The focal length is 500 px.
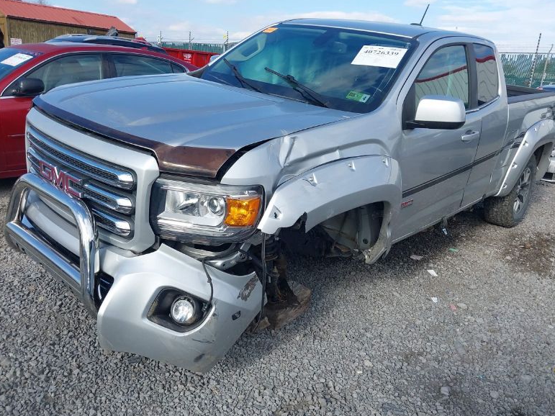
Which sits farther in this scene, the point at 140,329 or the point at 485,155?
the point at 485,155

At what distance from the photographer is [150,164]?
83.1 inches

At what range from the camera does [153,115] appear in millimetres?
2456

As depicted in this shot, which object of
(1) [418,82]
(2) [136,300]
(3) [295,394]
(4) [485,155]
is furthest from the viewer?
(4) [485,155]

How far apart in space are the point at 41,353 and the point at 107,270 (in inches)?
33.3

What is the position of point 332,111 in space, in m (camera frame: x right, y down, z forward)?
(0.32, -0.55, 2.88)

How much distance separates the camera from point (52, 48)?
5456mm

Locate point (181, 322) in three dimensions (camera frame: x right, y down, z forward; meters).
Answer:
(-0.43, 0.51, 2.23)

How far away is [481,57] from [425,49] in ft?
3.73

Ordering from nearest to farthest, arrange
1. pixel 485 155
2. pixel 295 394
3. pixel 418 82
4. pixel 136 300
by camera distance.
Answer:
pixel 136 300
pixel 295 394
pixel 418 82
pixel 485 155

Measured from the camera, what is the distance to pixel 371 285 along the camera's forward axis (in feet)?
12.7

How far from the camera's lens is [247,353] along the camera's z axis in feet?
9.50

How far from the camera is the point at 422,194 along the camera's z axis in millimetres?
3526

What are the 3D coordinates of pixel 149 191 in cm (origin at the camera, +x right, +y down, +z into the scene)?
(-54, -7, 213)

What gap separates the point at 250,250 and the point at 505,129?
123 inches

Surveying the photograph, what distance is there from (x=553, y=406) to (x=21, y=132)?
4.98 m

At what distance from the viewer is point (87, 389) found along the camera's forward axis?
2.50m

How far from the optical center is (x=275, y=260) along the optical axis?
273 centimetres

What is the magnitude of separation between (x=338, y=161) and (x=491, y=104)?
232 centimetres

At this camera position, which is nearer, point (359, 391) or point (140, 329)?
point (140, 329)

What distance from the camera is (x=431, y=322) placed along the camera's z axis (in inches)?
136

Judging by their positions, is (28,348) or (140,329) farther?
(28,348)

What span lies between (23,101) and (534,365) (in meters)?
4.95
